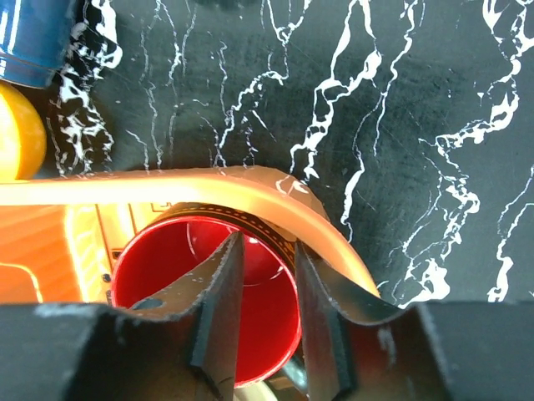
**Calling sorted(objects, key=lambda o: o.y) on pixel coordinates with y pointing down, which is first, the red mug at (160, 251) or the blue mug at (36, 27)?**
The blue mug

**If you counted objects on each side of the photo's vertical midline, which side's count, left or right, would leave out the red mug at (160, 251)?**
Right

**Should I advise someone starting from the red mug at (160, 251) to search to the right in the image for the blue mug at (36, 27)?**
No

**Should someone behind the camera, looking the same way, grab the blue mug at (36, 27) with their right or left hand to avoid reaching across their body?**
Left

